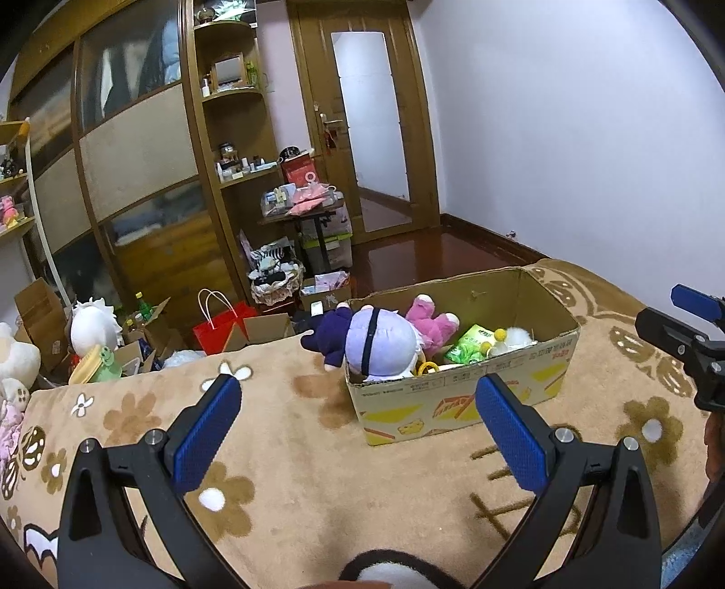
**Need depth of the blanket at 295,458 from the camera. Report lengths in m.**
Approx. 0.28 meters

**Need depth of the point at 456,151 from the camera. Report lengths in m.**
Approx. 1.74 meters

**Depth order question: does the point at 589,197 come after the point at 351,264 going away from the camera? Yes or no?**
No

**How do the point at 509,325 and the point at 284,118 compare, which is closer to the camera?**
The point at 509,325

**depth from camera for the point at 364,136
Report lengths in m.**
Approx. 1.79 meters

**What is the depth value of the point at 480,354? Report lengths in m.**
Approx. 0.32 meters

